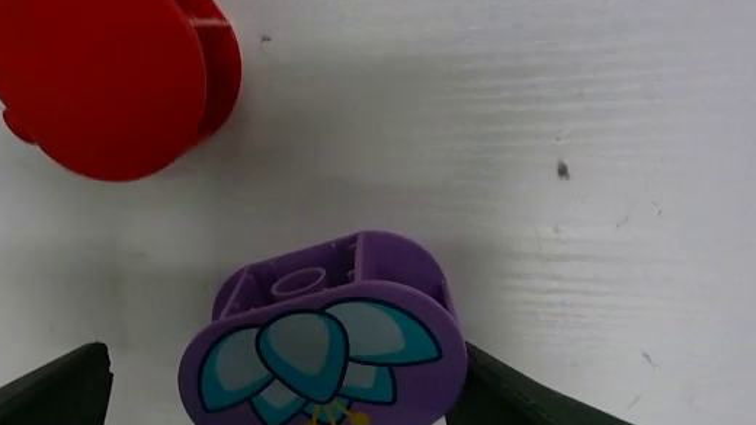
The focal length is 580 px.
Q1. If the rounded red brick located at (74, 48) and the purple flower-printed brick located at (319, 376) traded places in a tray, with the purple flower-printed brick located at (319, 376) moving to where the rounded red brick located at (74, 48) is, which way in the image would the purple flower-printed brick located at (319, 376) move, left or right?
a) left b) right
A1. a)

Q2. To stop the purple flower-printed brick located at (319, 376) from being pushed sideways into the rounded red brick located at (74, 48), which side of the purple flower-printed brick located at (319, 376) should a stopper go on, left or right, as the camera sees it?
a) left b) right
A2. a)

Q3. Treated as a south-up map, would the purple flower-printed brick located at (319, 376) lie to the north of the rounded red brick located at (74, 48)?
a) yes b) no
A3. a)

